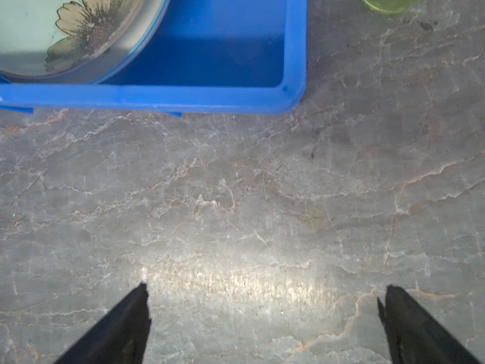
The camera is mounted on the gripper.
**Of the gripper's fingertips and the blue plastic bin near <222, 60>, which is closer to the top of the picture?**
the blue plastic bin near <222, 60>

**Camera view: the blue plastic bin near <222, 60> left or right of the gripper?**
left

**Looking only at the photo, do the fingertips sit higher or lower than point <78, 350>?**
higher

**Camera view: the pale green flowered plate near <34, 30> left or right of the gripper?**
left

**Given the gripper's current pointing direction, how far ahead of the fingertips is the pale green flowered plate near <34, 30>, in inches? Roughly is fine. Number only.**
8

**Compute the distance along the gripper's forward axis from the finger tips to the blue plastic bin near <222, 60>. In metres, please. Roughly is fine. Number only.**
0.20

